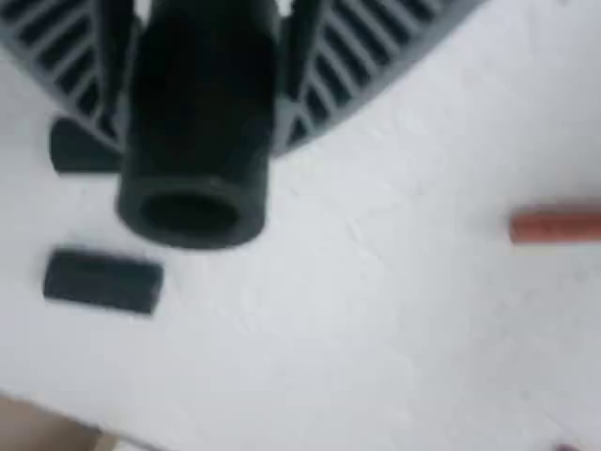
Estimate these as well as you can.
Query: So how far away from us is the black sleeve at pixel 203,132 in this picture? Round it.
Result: 3 inches
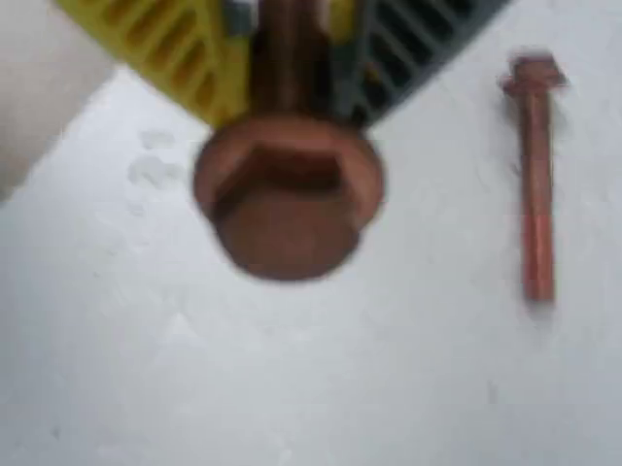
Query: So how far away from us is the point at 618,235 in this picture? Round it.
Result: 10 inches
